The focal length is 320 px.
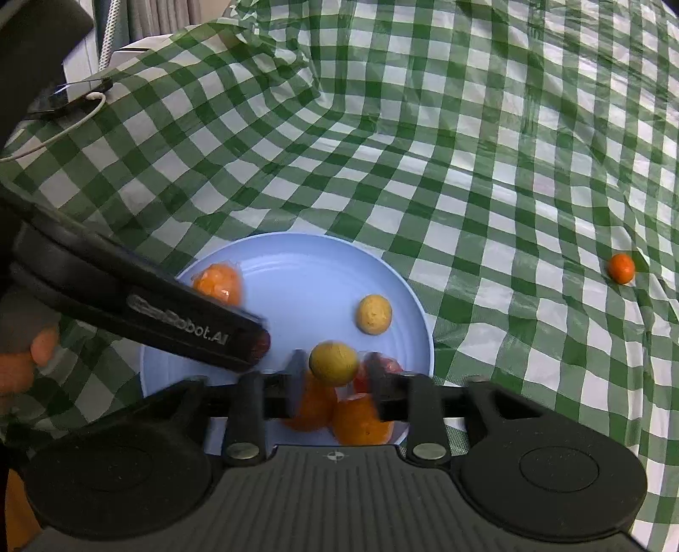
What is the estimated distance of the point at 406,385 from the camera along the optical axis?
3.85 inches

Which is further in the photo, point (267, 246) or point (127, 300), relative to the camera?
point (267, 246)

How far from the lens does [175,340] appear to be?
0.281ft

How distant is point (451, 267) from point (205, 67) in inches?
14.88

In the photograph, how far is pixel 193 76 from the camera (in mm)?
297

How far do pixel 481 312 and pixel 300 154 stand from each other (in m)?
0.29

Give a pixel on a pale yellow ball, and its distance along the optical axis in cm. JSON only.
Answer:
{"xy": [374, 314], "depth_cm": 21.6}

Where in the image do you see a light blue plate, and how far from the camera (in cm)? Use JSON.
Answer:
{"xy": [306, 263], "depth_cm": 25.7}

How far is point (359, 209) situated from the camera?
1.057 feet

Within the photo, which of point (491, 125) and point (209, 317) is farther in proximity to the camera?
point (491, 125)

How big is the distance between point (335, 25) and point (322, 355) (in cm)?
50.2

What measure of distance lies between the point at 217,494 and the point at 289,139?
0.43 m

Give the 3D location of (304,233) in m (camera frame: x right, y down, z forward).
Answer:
(-0.028, -0.041, 0.257)

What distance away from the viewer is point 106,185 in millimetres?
228

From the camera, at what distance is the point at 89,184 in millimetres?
214

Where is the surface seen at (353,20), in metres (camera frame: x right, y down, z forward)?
(0.024, -0.411, 0.368)

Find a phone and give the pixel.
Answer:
(68, 96)

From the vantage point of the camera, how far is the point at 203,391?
0.269 feet

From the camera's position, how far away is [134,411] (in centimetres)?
6.5

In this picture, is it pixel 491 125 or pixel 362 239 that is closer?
pixel 362 239

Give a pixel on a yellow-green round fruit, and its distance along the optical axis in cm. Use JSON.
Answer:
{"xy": [333, 363], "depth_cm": 13.5}
